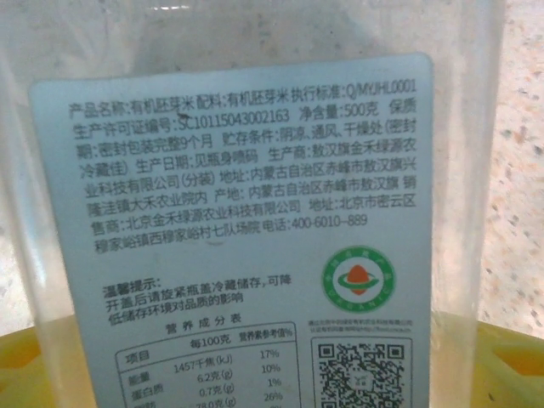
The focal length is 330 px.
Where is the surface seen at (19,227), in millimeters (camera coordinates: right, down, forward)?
(-86, 8, 111)

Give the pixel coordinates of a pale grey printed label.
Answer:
(246, 238)

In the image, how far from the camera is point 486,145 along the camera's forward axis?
0.118 m

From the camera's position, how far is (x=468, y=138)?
0.117m

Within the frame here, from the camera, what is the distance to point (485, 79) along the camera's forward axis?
0.113m

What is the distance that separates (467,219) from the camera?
0.124 metres

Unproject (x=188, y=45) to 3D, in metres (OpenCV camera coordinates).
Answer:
(-0.026, -0.050, 0.104)

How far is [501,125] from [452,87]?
2.3cm

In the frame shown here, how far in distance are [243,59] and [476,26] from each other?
7.9cm

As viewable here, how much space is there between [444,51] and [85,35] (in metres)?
0.116

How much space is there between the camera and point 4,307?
0.116 metres

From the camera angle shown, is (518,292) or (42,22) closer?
(42,22)

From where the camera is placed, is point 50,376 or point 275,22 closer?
point 50,376

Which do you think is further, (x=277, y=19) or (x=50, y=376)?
(x=277, y=19)

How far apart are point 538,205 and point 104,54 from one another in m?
0.162

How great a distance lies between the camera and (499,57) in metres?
0.112

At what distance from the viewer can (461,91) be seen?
0.372 ft

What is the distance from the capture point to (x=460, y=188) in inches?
4.74
